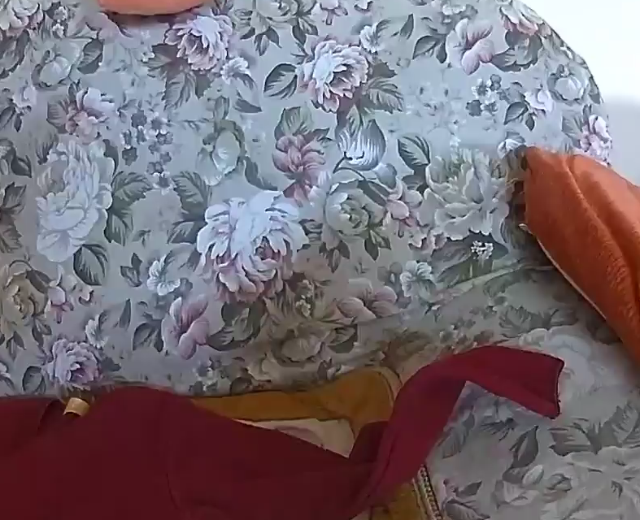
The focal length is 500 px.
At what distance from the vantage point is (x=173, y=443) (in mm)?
378

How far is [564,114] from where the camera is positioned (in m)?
0.471

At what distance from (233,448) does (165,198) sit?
0.225 metres

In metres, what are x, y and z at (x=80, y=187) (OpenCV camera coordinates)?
(-0.211, -0.076, 0.411)

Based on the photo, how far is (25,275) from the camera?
42.3 centimetres

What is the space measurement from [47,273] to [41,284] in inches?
0.55

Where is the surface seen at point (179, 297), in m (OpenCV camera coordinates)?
(-0.134, 0.031, 0.468)

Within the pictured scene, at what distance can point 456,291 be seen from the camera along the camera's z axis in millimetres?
514

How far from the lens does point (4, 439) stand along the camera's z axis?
0.380 m

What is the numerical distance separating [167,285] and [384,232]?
8.35 inches

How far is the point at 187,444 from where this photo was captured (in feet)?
1.235

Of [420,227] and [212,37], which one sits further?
[420,227]

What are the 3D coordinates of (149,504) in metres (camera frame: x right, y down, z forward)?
(-0.133, 0.171, 0.325)

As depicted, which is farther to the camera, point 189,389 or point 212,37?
point 189,389

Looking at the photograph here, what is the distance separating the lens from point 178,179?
17.06 inches

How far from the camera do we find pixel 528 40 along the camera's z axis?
1.448 ft

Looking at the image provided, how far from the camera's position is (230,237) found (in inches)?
18.15

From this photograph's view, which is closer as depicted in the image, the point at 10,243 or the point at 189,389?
the point at 10,243

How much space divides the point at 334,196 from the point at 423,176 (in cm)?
8.7

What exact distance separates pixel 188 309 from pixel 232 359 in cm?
7.2

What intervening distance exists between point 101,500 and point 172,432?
85mm
